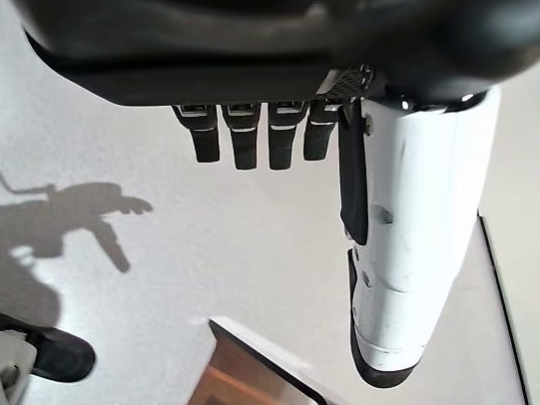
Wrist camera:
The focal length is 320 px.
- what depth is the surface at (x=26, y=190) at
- approx. 51.1 centimetres
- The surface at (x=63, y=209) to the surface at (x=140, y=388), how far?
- approx. 32.5 centimetres
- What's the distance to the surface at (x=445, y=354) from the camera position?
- approx. 110.4 centimetres
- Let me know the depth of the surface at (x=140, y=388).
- approx. 54.8 centimetres
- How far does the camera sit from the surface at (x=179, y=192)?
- approx. 66.7 centimetres
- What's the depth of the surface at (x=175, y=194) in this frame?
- approx. 66.1 centimetres
